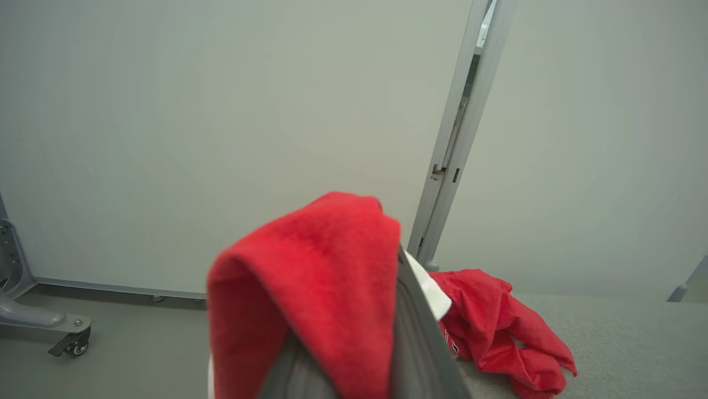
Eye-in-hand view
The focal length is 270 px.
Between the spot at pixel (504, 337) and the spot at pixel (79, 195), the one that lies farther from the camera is the spot at pixel (79, 195).
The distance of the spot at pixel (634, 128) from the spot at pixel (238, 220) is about 1000 mm.
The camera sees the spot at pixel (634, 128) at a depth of 642 mm.
